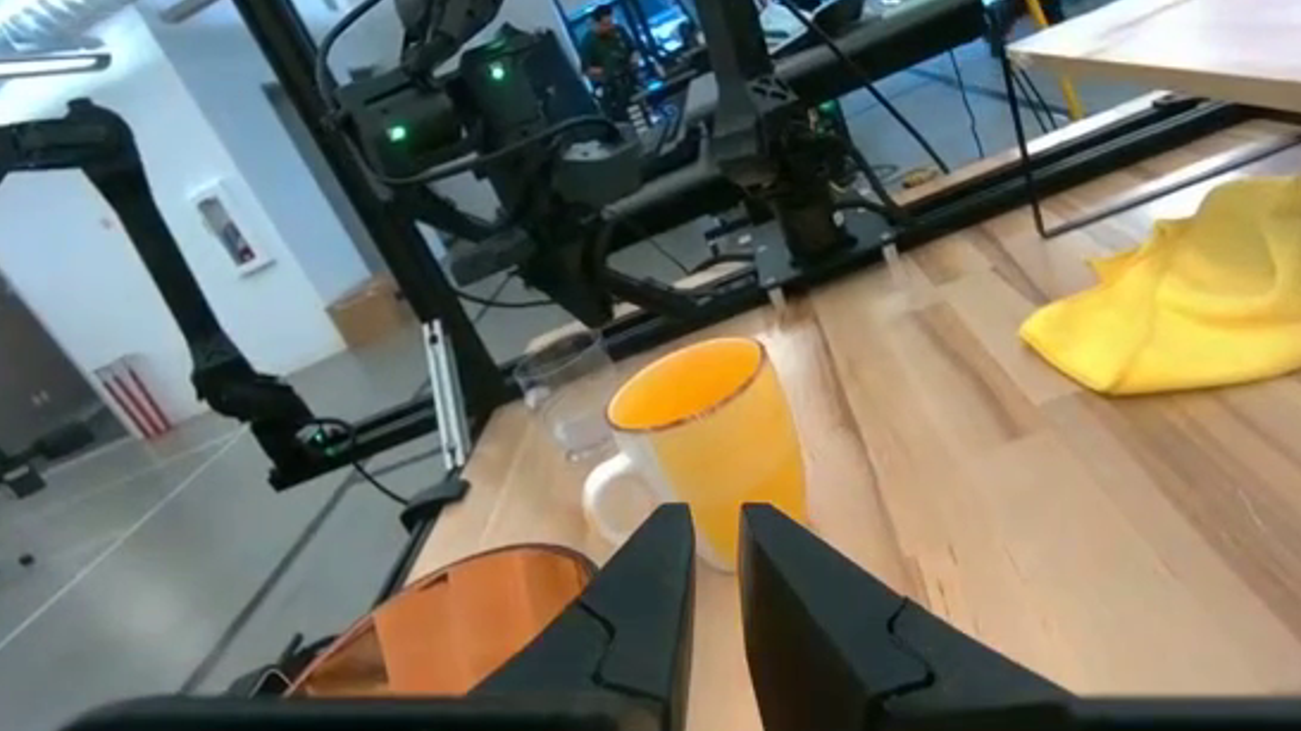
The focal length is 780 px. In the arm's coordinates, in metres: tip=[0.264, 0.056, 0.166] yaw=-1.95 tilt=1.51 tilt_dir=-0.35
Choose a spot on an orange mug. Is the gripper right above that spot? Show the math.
Orange mug: pixel (706, 444)
Where the gripper would land: below the picture
Offset right in the picture ≈ -0.027 m
Offset up in the picture ≈ 0.225 m
Picture right, in the arm's axes = (cos(yaw), sin(yaw)) = (cos(-1.95), sin(-1.95)) = (-0.370, -0.929)
Picture up, in the arm's axes = (-sin(yaw), cos(yaw)) = (0.929, -0.370)
Move = offset right × picture right + offset up × picture up = -0.027 × (-0.370, -0.929) + 0.225 × (0.929, -0.370) = (0.219, -0.058) m
Goal = tip + move = (0.264, 0.056) + (0.219, -0.058) = (0.483, -0.002) m
Length of the move = √(0.219² + (-0.058)²) = 0.227 m
Lined up (within 0.02 m)? 0.227 ≥ 0.02, so no
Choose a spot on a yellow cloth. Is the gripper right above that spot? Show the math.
Yellow cloth: pixel (1230, 301)
Where the gripper would land: below the picture
Offset right in the picture ≈ 0.244 m
Offset up in the picture ≈ 0.292 m
Picture right, in the arm's axes = (cos(yaw), sin(yaw)) = (cos(-1.95), sin(-1.95)) = (-0.370, -0.929)
Picture up, in the arm's axes = (-sin(yaw), cos(yaw)) = (0.929, -0.370)
Move = offset right × picture right + offset up × picture up = 0.244 × (-0.370, -0.929) + 0.292 × (0.929, -0.370) = (0.181, -0.335) m
Goal = tip + move = (0.264, 0.056) + (0.181, -0.335) = (0.445, -0.279) m
Length of the move = √(0.181² + (-0.335)²) = 0.381 m
Lined up (within 0.02 m)? 0.381 ≥ 0.02, so no
